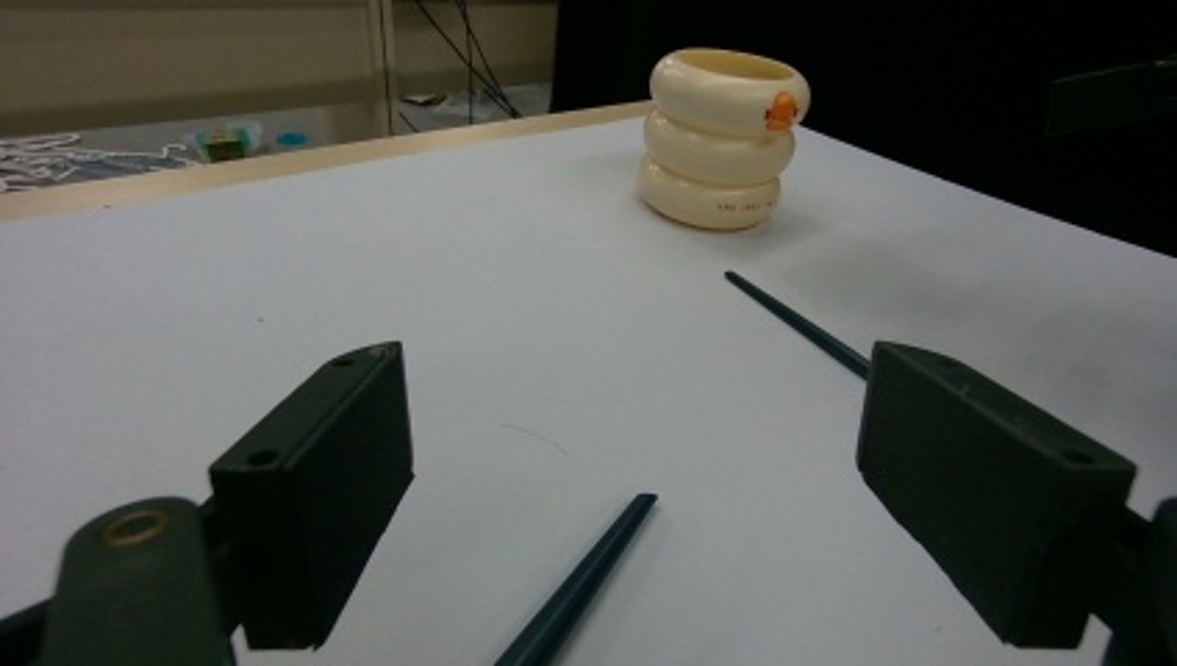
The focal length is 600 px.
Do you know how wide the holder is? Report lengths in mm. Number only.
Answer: 93
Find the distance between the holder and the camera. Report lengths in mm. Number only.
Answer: 366
